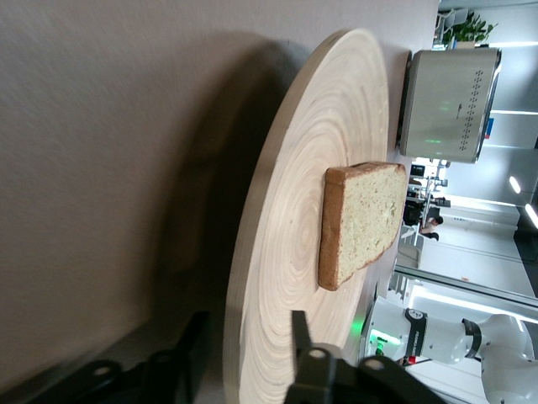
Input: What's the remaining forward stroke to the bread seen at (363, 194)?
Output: Roughly 145 millimetres.
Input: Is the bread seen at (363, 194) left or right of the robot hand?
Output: Right.
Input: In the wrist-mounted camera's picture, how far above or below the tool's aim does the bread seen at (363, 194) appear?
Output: 61 millimetres up.
